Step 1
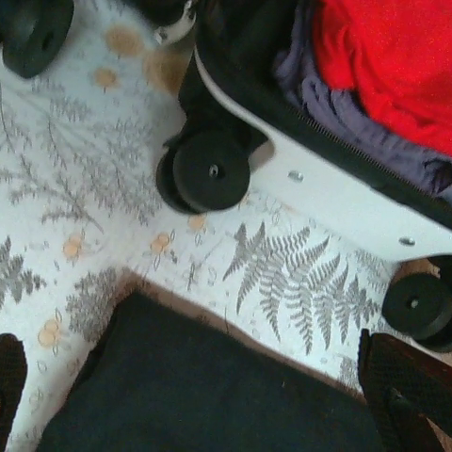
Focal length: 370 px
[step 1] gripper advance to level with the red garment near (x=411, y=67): 22.3 centimeters
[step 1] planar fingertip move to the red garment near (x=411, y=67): right 16.3 centimeters, up 5.7 centimeters
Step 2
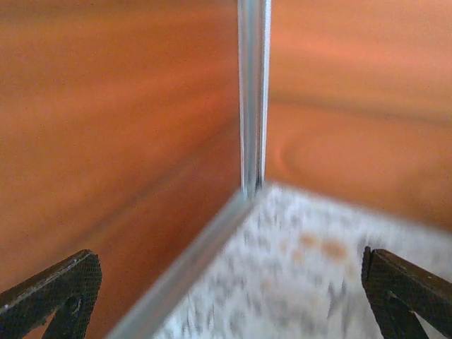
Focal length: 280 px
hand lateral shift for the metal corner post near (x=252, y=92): right 4.0 centimeters
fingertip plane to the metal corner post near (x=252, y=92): 42.7 centimeters
